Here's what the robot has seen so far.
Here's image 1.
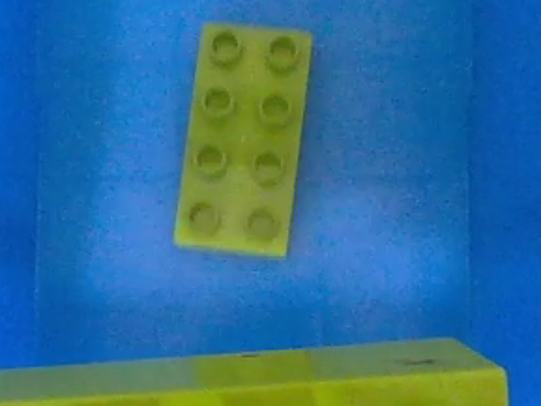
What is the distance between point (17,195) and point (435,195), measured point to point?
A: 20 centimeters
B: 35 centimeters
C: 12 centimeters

C: 12 centimeters

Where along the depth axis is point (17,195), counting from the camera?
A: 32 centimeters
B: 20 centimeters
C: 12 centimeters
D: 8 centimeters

B: 20 centimeters

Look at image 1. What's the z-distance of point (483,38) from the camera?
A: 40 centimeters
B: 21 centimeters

B: 21 centimeters

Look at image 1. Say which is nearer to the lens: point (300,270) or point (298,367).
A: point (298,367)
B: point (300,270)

A: point (298,367)

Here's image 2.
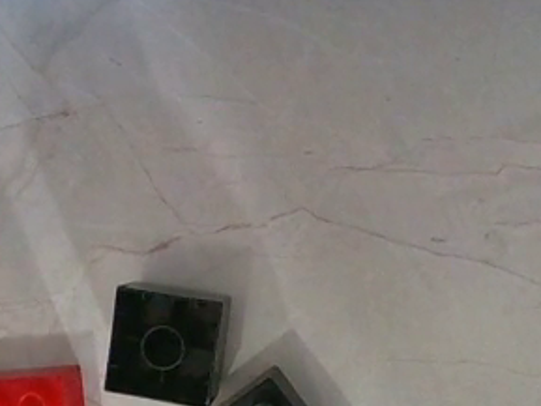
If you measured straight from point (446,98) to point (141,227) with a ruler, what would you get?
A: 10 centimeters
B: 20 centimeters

A: 10 centimeters

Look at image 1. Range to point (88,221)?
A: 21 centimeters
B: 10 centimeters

A: 21 centimeters

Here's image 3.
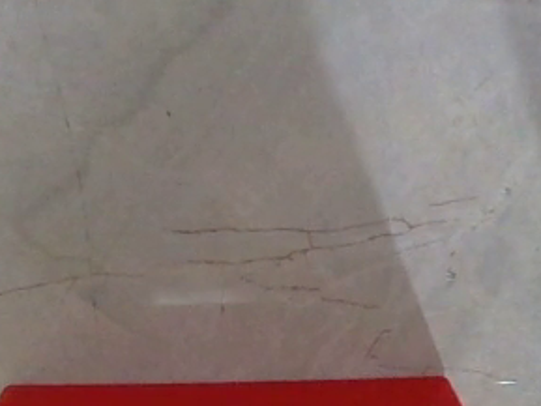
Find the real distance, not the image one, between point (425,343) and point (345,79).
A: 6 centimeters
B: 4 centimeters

B: 4 centimeters

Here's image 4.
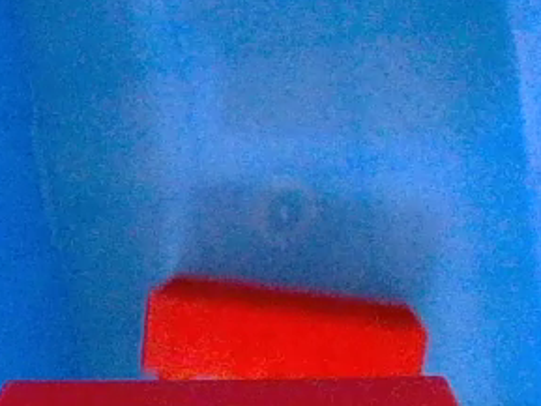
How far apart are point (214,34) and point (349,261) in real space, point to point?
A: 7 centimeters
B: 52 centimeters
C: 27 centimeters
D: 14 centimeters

A: 7 centimeters

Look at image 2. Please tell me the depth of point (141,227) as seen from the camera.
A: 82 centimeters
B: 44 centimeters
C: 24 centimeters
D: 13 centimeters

C: 24 centimeters

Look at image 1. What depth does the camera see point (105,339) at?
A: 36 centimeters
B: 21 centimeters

B: 21 centimeters

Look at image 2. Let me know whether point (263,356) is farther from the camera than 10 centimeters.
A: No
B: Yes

B: Yes

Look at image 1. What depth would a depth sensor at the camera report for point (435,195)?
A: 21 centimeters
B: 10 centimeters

A: 21 centimeters

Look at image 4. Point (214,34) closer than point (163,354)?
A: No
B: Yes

A: No

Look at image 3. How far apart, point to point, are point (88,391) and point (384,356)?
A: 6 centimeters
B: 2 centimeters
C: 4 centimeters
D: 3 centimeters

C: 4 centimeters

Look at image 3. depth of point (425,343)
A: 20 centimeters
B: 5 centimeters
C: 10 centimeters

C: 10 centimeters

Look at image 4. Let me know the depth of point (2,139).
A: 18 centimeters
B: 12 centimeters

A: 18 centimeters

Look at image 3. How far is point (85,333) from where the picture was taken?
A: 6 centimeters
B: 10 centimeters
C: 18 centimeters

B: 10 centimeters

